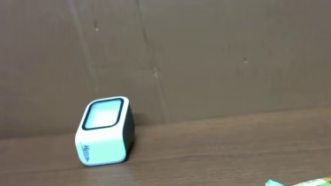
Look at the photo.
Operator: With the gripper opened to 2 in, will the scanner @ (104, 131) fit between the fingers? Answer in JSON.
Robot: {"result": false}
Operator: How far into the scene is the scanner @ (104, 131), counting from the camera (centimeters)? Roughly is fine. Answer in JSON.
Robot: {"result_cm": 51}
